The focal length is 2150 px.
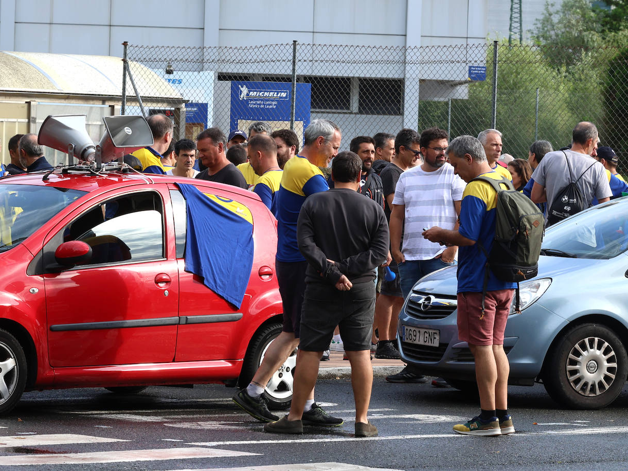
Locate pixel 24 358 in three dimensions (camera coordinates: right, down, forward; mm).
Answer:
(-1797, 763, 13352)

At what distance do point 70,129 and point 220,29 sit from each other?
204 feet

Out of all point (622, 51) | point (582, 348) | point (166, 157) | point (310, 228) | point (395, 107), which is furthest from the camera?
point (395, 107)

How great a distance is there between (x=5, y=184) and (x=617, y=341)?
4.58m

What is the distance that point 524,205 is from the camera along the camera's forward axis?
13.4 m

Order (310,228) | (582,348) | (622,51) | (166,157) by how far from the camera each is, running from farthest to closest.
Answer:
(622,51), (166,157), (582,348), (310,228)

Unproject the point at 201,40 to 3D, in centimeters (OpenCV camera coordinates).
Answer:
(-408, -706, 7773)

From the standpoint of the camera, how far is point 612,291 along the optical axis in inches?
619

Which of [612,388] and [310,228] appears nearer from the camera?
[310,228]

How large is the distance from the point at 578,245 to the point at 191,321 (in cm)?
380

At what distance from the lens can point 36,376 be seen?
44.3ft

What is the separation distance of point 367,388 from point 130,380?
1840mm

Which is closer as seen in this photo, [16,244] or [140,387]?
[16,244]

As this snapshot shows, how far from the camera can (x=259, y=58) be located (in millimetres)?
73555

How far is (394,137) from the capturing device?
22.4m

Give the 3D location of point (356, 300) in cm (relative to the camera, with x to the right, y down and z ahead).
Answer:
(26, 40, 1321)

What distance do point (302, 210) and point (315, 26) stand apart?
65.3m

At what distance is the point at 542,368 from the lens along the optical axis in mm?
15687

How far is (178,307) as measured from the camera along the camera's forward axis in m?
14.5

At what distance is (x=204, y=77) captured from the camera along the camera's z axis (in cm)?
6255

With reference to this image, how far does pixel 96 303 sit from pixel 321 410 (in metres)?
1.61

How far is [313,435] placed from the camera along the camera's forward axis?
43.5 ft
